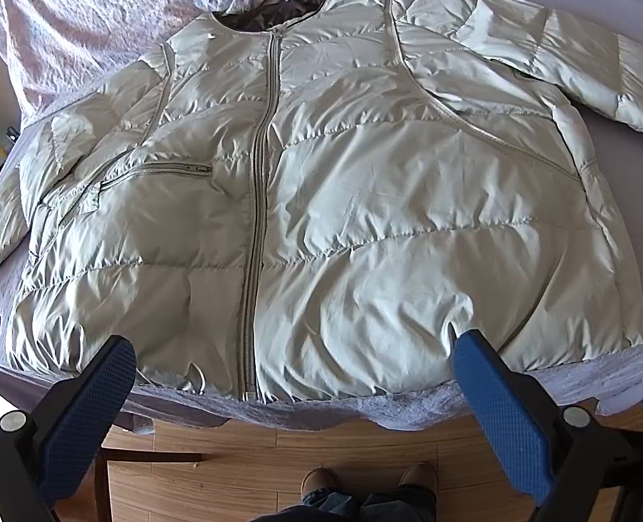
1. How far away from the viewer does pixel (23, 80) sit, in mm?
About 528mm.
2. What's the camera's distance to pixel (148, 358), in mm?
I'd estimate 247mm.
3. Measure how far pixel (304, 192) and pixel (148, 358) are from each other. Measure in mm.
Close to 165mm.
4. So which is further, pixel (265, 451) or pixel (251, 275)?
Farther: pixel (265, 451)
5. is pixel (425, 302) behind pixel (304, 192) depth-wise
No
